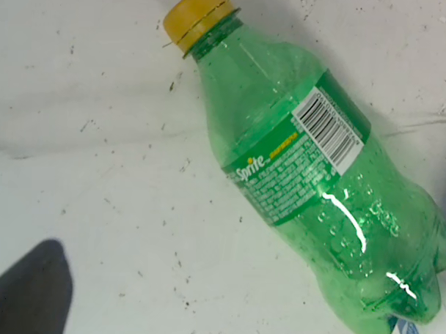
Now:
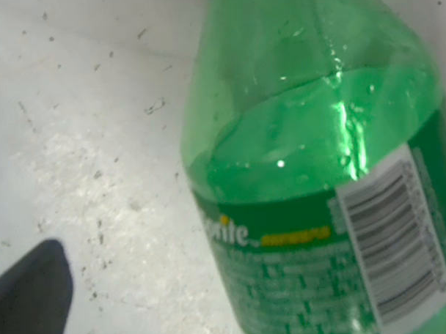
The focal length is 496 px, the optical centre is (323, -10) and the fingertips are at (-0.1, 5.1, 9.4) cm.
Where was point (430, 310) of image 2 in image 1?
[354, 154]
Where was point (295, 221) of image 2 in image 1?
[281, 137]
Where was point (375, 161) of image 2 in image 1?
[304, 97]
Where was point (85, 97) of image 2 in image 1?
[142, 178]
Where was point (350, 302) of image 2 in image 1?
[318, 162]
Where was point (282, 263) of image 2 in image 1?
[282, 161]
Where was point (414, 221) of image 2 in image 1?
[331, 116]
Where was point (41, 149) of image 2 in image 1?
[126, 221]
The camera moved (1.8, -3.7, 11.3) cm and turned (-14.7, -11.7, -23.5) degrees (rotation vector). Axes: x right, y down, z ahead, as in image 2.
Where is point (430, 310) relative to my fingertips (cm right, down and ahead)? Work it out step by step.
Match in image 1: (354, 154)
Lens distortion: small
Corrected for the turn = (354, 154) rotated by (14.7, 11.7, 23.5) degrees = (410, 45)
Parallax in y = 45 - 310 = -265 px
Pixels from centre = 45 - (-10) = 55 px
Depth = (focal length * move down - pixels from centre * move ahead) / parallax = (496 * (-3.7) - 55 * 11.3) / (-265) = (-1835.2 - 621.5) / (-265) = -2456.7 / (-265) = 9.3 cm
Right of the camera ~ 2.0 cm
Down from the camera ~ 5.6 cm
From the fingertips = (right, down, depth) - fingertips = (2.0, 5.6, 9.3) - (-0.1, 5.1, 9.4) = (2.1, 0.5, -0.1) cm
Would the fingertips close on that exact spot? maybe
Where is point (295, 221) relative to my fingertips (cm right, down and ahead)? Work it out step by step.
Match in image 1: (281, 137)
Lens distortion: small
Corrected for the turn = (281, 137) rotated by (14.7, 11.7, 23.5) degrees = (352, 1)
Parallax in y = 1 - 221 = -220 px
Pixels from centre = 1 - (-10) = 11 px
Depth = (focal length * move down - pixels from centre * move ahead) / parallax = (496 * (-3.7) - 11 * 11.3) / (-220) = (-1835.2 - 124.3) / (-220) = -1959.5 / (-220) = 8.9 cm
Right of the camera ~ -0.5 cm
Down from the camera ~ 3.9 cm
From the fingertips = (right, down, depth) - fingertips = (-0.5, 3.9, 8.9) - (-0.1, 5.1, 9.4) = (-0.4, -1.2, -0.5) cm
Would the fingertips close on that exact spot? maybe
